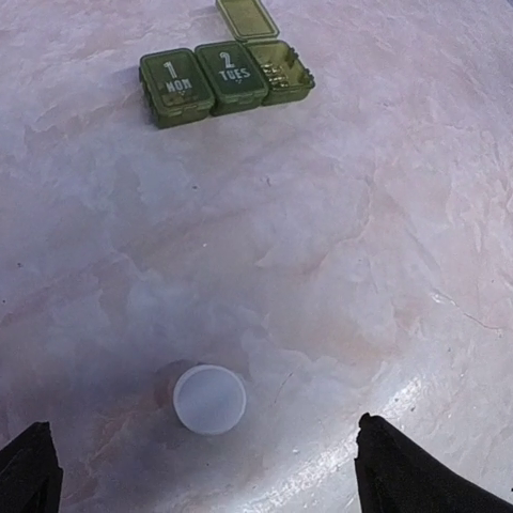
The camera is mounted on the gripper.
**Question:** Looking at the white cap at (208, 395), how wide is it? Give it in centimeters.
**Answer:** It measures about 2.9 centimeters.

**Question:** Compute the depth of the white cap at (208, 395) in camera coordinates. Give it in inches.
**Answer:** Close to 5.6 inches.

